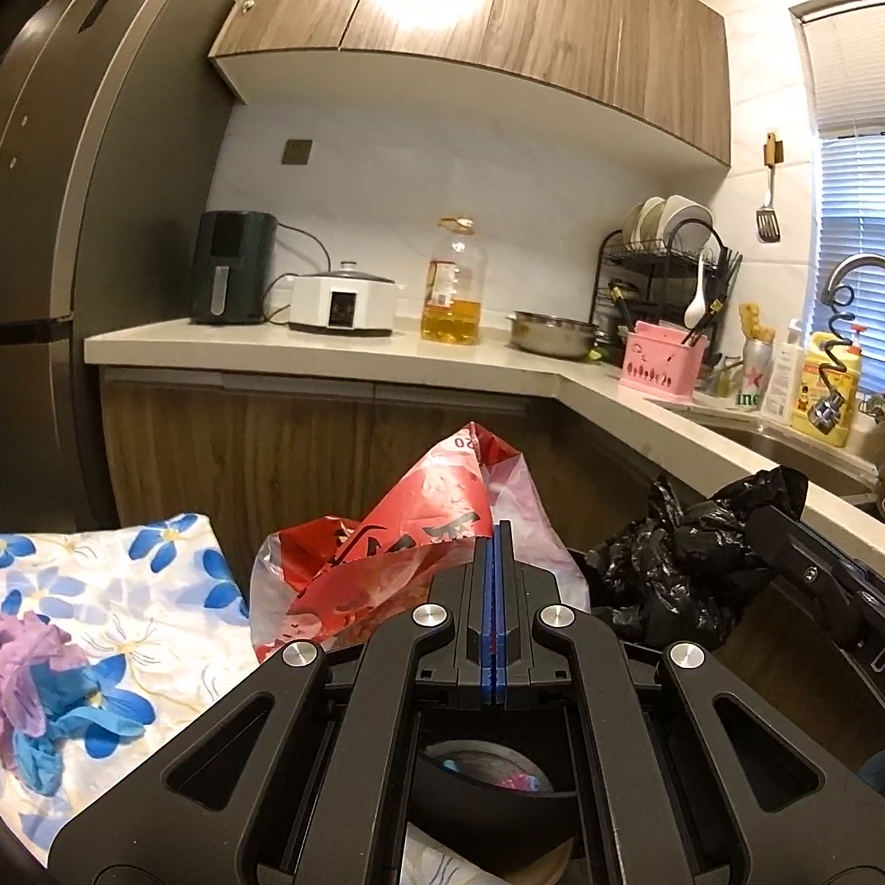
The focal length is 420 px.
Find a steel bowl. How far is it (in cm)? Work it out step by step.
Pixel: (554, 334)
Opposite edges: (511, 329), (593, 344)
Size in pixels = √((593 − 511)² + (344 − 329)²) = 83 px
Actual size ≈ 23.5 cm
Distance from the camera = focal length × actual size / size in pixels = 420 × 23.5 / 83 = 118.9 cm
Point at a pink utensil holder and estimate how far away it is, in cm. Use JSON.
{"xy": [662, 360], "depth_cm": 74.4}
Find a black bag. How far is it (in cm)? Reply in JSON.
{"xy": [683, 552], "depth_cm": 15.8}
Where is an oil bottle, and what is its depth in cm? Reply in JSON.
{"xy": [451, 285], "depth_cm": 100.2}
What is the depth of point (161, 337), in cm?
59.9
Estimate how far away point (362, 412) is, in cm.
72.5
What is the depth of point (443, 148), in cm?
106.8
